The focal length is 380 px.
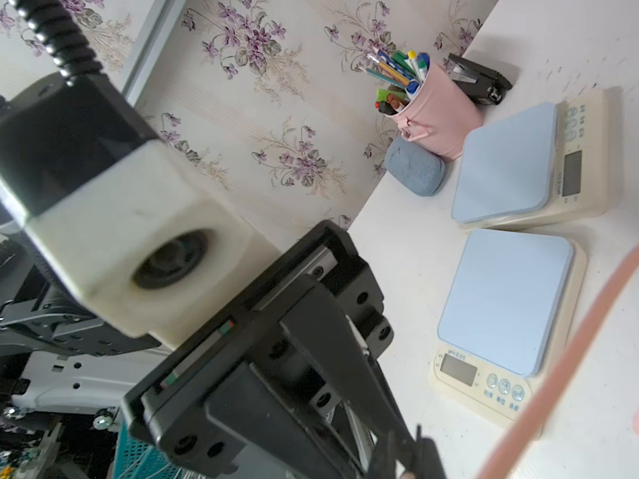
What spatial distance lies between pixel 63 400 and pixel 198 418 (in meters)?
0.371

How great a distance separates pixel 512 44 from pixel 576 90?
163mm

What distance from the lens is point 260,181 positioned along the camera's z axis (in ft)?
2.373

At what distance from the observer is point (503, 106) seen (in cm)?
48.3

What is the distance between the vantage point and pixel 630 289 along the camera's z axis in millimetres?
271

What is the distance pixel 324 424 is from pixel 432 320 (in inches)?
13.76

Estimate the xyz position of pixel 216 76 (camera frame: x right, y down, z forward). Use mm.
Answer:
(-150, -236, 639)

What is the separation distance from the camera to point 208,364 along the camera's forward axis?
0.130 metres

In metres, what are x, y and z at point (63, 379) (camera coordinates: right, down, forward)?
(-0.234, 0.125, 0.420)

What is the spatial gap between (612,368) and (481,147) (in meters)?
0.274

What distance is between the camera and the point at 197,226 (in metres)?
0.104

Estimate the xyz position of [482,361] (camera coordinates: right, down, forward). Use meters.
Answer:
(0.162, 0.113, 0.350)

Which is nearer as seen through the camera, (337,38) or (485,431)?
(485,431)

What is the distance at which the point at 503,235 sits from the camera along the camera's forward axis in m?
0.364

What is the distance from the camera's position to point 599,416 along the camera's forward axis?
260 millimetres

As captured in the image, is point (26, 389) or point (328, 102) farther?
point (328, 102)

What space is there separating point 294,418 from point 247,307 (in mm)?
39

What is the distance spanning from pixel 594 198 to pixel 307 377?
0.322m

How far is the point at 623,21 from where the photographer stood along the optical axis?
0.366m

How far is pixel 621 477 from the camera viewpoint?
0.769 feet

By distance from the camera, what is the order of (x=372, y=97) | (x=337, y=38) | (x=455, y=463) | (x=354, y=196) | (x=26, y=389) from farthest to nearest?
(x=354, y=196) > (x=372, y=97) > (x=337, y=38) > (x=26, y=389) > (x=455, y=463)

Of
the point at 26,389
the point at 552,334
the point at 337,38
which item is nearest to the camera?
the point at 552,334

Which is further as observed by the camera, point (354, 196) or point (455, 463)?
point (354, 196)
